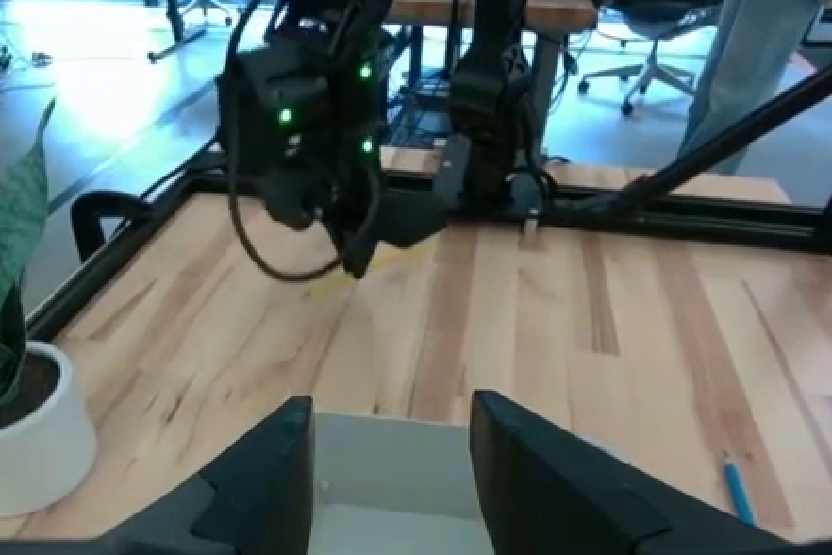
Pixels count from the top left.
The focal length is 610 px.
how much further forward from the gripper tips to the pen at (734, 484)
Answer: approximately 9.9 inches
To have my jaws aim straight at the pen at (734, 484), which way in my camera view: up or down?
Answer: down
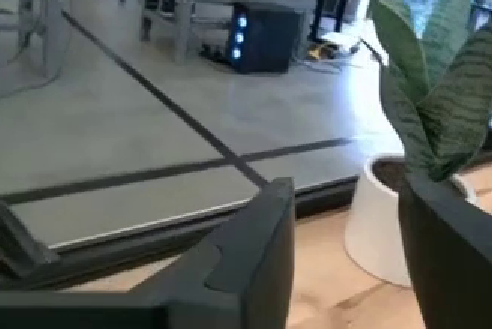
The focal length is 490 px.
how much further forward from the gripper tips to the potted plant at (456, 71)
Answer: approximately 7.9 inches
